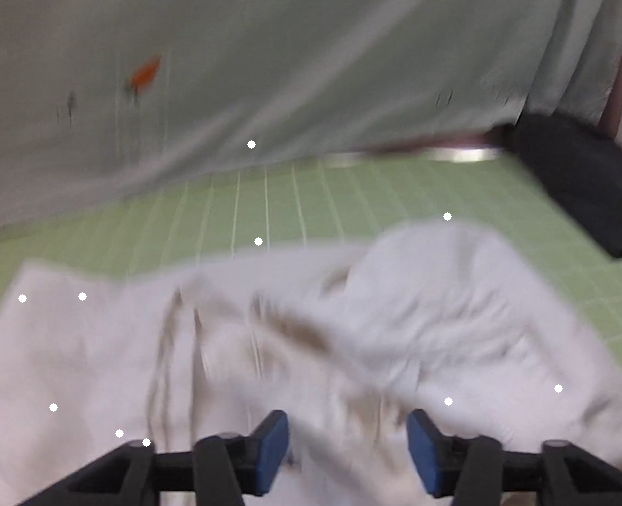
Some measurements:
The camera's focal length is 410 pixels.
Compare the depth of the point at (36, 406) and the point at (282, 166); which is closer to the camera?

The point at (36, 406).

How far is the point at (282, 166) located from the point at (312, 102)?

10.1cm.

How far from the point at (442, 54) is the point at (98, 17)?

47.2cm.

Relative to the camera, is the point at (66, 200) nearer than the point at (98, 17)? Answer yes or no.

No.

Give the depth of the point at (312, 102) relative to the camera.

54.0cm.

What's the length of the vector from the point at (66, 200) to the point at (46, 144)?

9.9cm.

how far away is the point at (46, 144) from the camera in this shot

52.6cm.

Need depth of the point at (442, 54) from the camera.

51.2cm.

